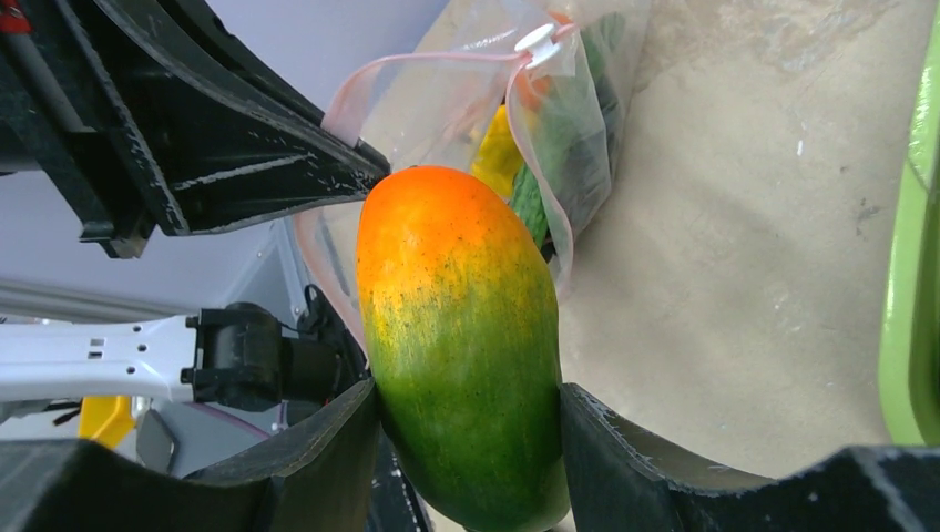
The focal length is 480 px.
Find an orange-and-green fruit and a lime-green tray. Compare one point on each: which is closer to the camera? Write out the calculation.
Orange-and-green fruit: pixel (458, 304), depth: about 13.3 cm
Lime-green tray: pixel (909, 359), depth: about 19.2 cm
Compare the depths: 13.3 < 19.2
Closer to the camera: orange-and-green fruit
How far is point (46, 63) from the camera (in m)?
0.13
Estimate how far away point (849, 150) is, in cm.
26.2
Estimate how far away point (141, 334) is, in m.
0.39
